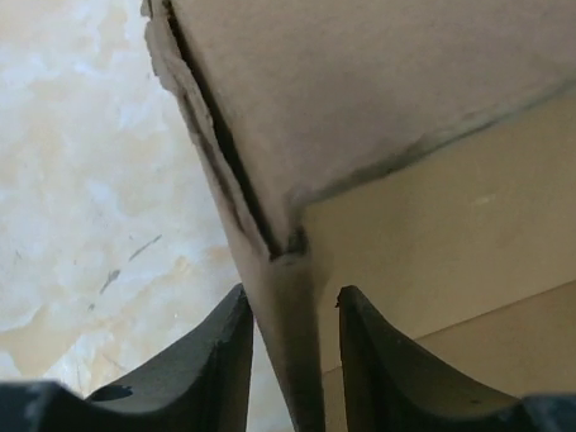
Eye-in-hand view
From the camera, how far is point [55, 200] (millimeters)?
250 mm.
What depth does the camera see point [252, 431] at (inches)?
8.9 in.
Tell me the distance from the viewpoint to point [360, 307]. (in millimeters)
124 mm.
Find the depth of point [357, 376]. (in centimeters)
10.6 cm.
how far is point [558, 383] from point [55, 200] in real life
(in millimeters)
248 mm.
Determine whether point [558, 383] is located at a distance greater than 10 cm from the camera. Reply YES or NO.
YES.
